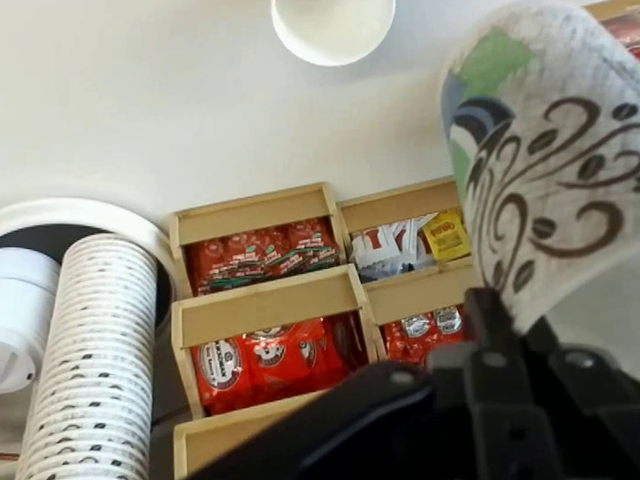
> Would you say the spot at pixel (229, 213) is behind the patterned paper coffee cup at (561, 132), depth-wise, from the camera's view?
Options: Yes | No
Yes
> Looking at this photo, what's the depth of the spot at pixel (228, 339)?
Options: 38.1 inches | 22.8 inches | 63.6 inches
22.8 inches
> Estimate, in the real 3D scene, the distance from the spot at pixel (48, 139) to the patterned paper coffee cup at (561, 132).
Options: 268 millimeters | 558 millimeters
558 millimeters
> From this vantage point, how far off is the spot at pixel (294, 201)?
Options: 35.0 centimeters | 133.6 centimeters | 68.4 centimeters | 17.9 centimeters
68.4 centimeters
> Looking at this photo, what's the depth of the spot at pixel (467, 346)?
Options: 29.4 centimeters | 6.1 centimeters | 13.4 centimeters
13.4 centimeters
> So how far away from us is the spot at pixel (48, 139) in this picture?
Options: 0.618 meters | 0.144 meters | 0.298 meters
0.618 meters
